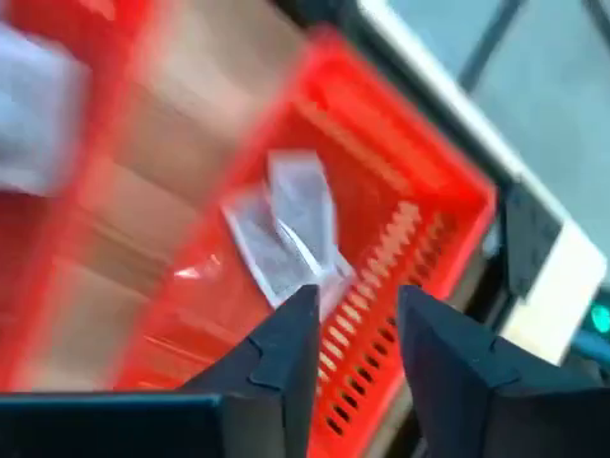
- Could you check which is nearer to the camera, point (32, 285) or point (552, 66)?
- Point (32, 285)
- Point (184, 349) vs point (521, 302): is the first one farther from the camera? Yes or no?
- No
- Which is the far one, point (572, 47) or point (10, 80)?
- Point (572, 47)
